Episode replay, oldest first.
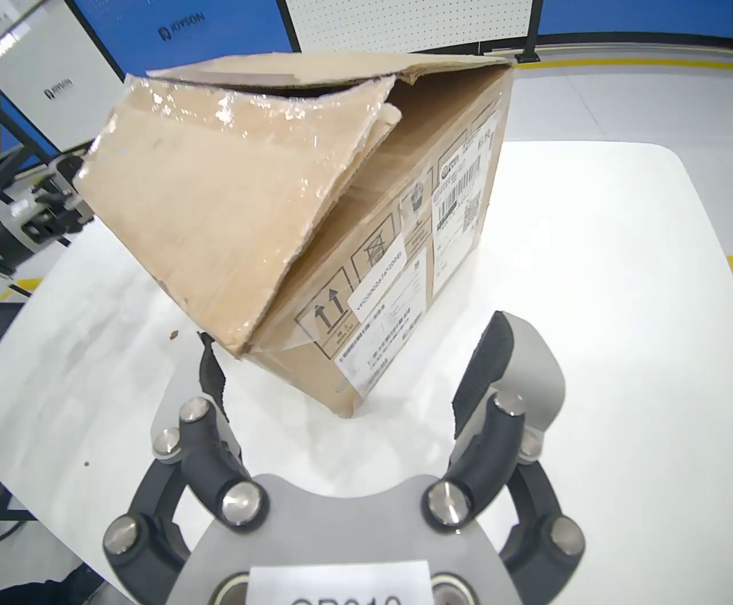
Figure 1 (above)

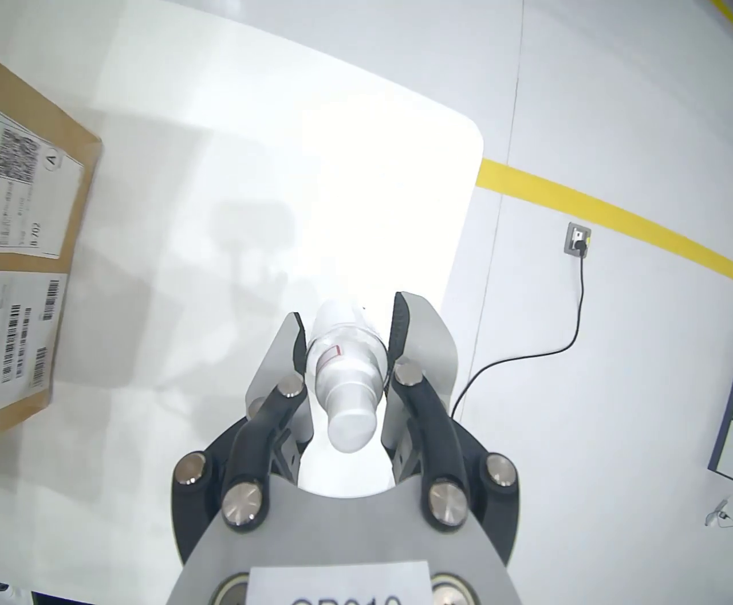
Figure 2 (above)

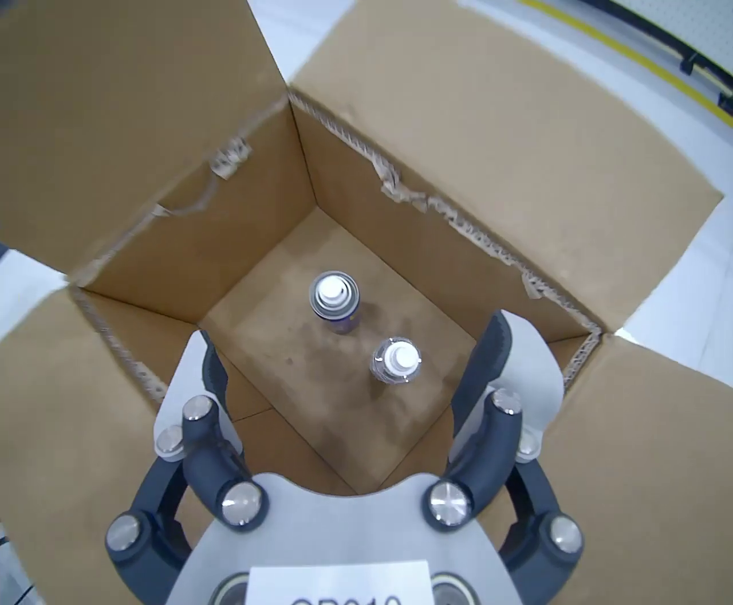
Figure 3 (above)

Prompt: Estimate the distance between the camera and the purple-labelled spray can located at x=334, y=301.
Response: 21.9 cm

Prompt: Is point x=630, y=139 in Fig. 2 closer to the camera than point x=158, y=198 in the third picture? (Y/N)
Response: N

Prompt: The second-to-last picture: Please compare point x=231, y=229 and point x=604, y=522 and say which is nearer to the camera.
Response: point x=231, y=229

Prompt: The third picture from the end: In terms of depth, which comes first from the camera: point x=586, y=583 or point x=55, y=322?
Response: point x=586, y=583

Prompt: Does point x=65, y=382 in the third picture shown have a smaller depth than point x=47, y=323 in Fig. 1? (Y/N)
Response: Y

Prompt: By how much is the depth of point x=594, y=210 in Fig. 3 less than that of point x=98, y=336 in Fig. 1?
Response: 21.0 cm

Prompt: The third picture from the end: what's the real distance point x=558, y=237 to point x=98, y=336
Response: 59.7 cm

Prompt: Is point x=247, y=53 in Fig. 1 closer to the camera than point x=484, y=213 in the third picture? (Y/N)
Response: N

